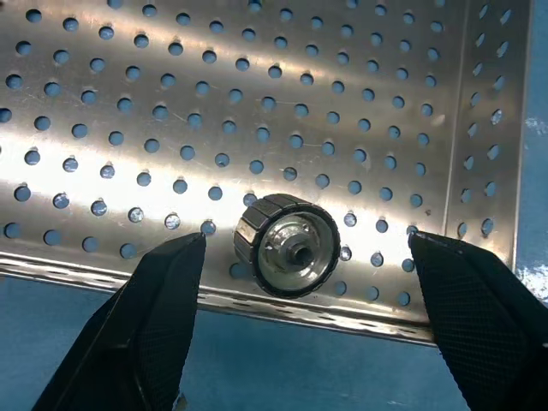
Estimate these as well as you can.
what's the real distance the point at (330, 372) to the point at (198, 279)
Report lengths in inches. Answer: 3.6 inches
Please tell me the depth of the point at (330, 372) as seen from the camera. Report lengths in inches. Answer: 6.0 inches
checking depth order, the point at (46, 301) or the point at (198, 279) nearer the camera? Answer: The point at (198, 279)
